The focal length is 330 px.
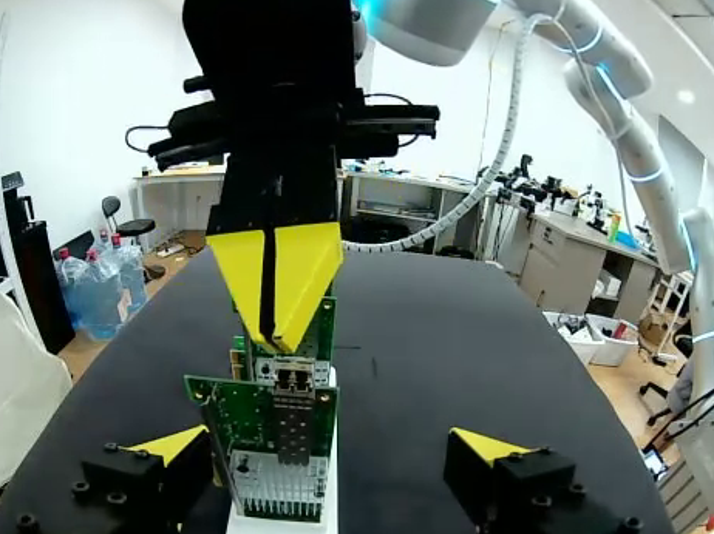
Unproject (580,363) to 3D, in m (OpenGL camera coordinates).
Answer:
(0.352, -0.133, -0.403)

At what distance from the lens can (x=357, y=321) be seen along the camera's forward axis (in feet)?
1.476

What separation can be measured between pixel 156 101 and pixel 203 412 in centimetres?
333.6

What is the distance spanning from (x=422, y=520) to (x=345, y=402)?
0.145 meters

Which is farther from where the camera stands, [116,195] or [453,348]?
[116,195]

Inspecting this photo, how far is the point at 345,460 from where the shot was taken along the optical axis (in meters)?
0.238

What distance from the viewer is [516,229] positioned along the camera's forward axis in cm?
223.3

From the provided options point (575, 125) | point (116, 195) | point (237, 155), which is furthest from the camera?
point (575, 125)

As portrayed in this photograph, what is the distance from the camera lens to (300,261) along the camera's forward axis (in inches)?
3.93

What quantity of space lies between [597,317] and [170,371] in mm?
2414

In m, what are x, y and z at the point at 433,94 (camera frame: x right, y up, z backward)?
(0.712, 1.580, -2.611)

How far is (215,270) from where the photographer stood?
0.556 meters

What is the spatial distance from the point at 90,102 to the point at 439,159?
2.918 metres

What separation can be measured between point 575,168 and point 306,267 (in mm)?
3540

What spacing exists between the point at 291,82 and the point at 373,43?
306.9 cm

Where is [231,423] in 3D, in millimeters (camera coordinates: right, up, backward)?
(-56, -70, -126)

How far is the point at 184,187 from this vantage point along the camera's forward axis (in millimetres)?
3004

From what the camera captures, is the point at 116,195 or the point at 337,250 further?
the point at 116,195

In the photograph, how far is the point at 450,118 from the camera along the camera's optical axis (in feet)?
8.777

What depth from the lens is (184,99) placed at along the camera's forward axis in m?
2.740

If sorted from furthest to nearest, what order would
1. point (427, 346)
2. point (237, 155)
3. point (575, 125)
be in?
point (575, 125)
point (427, 346)
point (237, 155)

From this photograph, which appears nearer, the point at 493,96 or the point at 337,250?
the point at 337,250

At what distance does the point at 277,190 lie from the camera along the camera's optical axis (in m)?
0.118
